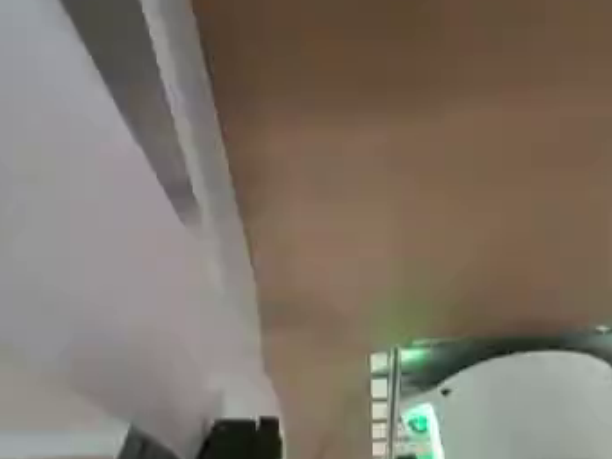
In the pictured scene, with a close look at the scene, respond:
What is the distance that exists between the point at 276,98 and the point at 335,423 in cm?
35.2

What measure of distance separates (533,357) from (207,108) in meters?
0.315

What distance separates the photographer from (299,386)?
21.40 inches

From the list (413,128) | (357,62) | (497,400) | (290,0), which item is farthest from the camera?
(497,400)

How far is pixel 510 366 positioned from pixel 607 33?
0.838 feet

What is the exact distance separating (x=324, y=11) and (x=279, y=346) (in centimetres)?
26.9

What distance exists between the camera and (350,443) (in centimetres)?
63.0

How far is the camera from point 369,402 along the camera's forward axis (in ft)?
1.874

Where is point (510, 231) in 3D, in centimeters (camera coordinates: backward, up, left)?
(-41.7, -0.1, -11.8)

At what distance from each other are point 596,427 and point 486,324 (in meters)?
0.095

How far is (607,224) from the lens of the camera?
418 mm

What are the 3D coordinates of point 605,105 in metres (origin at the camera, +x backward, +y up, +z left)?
(-0.349, 0.060, -0.144)

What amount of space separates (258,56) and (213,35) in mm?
23

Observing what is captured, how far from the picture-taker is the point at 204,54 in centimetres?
31.0

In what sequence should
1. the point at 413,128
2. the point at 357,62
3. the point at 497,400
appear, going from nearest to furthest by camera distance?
the point at 357,62 < the point at 413,128 < the point at 497,400

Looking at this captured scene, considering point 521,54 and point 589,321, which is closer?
point 521,54

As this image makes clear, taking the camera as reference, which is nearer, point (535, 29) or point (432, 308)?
point (535, 29)

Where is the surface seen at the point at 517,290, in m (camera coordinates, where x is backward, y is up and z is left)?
(-0.463, -0.040, -0.136)

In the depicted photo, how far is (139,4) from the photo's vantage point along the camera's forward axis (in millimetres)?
289

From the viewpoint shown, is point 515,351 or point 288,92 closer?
point 288,92

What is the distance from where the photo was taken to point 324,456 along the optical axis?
64.8cm

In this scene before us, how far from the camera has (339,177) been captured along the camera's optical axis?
0.374 meters

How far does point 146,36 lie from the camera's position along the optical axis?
11.81 inches
